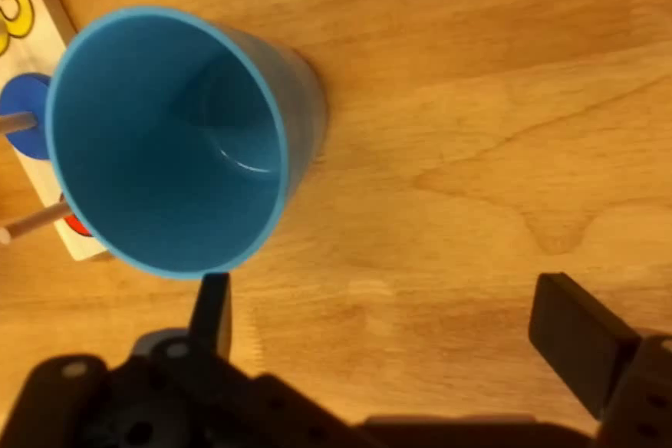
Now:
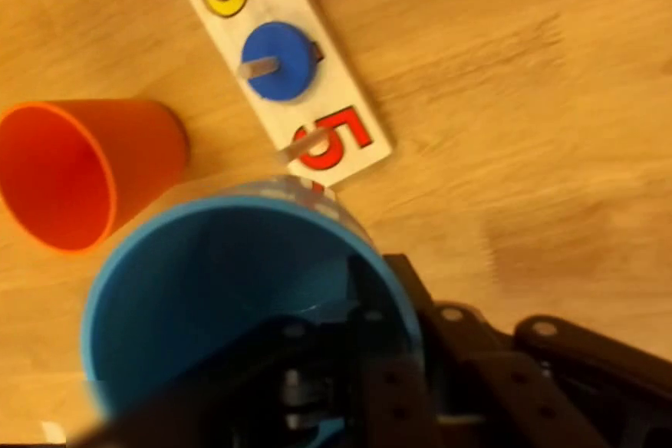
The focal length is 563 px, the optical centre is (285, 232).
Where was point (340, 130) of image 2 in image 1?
hidden
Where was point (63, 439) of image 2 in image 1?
out of view
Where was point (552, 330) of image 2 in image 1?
on the gripper
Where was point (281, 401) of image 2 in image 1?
on the gripper
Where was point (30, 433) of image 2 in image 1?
out of view
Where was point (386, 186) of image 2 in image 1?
hidden
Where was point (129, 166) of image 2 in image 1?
out of view
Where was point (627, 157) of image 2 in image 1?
[381, 265]
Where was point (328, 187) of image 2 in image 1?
[101, 252]
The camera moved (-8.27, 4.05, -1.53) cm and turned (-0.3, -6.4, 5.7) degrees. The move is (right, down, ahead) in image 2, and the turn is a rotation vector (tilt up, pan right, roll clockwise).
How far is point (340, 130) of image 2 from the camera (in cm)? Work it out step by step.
Match in image 1: hidden, so can't triangulate
Depth: about 28.2 cm
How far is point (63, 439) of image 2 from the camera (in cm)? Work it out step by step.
Match in image 1: out of view, so can't triangulate
Depth: about 49.6 cm
